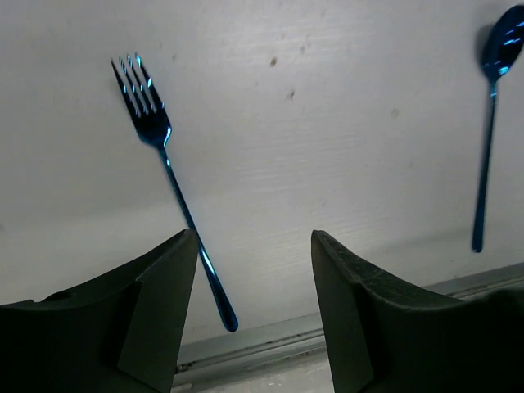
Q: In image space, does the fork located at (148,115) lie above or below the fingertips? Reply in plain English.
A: In the photo, the fork located at (148,115) is above the fingertips.
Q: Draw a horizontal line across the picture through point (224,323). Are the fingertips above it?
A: Yes.
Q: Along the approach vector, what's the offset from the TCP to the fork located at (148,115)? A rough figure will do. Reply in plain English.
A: It's 11 cm.
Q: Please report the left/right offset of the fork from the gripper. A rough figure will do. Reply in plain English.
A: Estimate: 7 cm to the left.
